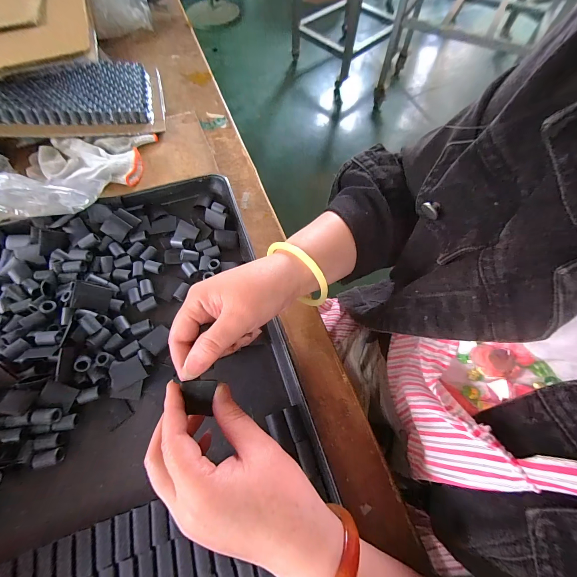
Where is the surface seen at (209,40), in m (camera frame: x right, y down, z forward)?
(-0.575, -1.808, 2.013)

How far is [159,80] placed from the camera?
552mm

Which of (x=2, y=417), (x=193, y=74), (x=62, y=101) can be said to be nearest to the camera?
(x=2, y=417)

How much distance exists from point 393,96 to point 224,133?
1694mm

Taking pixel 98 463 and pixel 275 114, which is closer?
pixel 98 463

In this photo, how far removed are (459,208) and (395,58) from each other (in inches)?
91.43

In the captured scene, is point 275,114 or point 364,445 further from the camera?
point 275,114

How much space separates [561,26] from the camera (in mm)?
172

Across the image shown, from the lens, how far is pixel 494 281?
0.177 meters

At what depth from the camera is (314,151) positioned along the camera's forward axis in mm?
1563

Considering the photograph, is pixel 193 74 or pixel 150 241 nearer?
pixel 150 241

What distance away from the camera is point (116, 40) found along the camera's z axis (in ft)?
1.937

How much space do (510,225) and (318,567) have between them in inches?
9.23

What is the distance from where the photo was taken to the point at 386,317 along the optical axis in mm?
289

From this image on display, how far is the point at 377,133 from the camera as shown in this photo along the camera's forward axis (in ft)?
5.407

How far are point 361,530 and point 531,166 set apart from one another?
1.047 feet

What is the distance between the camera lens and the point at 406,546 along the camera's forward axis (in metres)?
0.251

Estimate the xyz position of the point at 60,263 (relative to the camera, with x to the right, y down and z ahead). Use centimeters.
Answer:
(-27.1, -3.0, 32.8)

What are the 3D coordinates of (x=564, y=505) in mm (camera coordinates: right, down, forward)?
(142, 112, 143)

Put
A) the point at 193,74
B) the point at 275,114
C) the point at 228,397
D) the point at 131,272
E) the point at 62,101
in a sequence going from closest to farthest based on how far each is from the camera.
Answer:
the point at 228,397 < the point at 131,272 < the point at 62,101 < the point at 193,74 < the point at 275,114

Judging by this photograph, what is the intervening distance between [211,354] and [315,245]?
12.5cm

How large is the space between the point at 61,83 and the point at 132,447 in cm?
56.7

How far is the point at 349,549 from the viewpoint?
0.171 m
